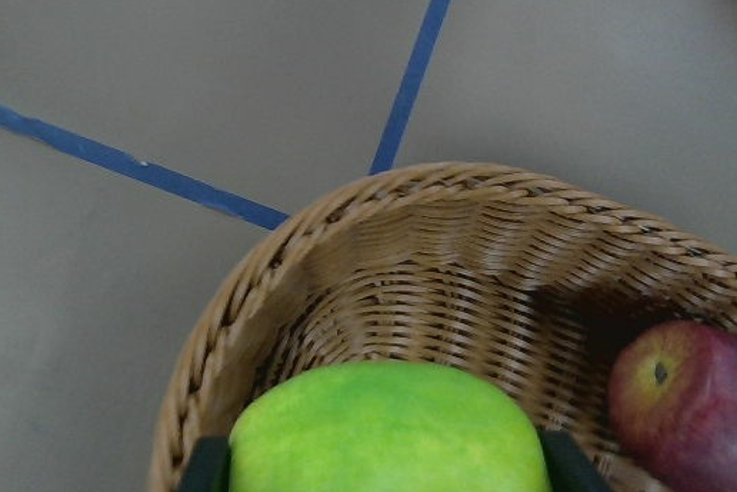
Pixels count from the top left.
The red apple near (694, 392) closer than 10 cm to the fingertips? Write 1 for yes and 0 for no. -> 0
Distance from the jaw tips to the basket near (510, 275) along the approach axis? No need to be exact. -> 17 cm
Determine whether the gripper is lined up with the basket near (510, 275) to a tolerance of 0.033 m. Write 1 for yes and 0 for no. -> 0
